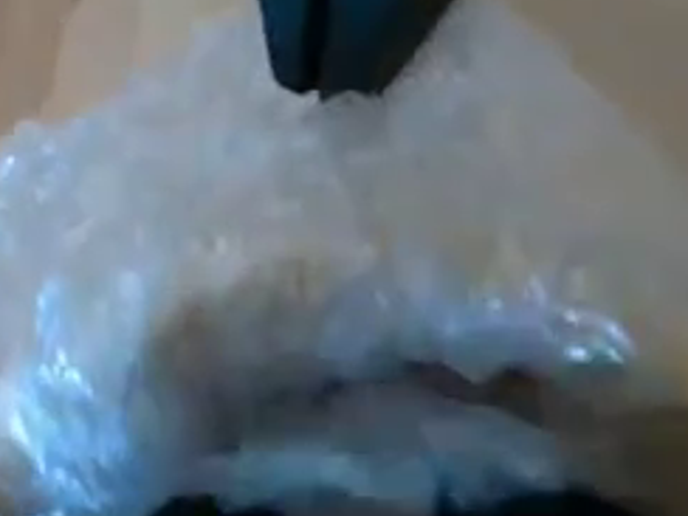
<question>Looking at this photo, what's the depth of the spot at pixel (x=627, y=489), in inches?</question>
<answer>3</answer>
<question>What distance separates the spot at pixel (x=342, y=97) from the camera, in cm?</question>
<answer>9</answer>
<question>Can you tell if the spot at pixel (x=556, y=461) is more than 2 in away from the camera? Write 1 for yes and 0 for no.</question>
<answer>1</answer>
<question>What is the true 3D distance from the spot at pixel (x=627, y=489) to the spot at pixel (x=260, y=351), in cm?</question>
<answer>4</answer>
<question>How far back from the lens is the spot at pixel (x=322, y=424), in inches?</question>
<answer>3</answer>
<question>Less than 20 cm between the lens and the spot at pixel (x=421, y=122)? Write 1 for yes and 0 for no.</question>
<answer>1</answer>
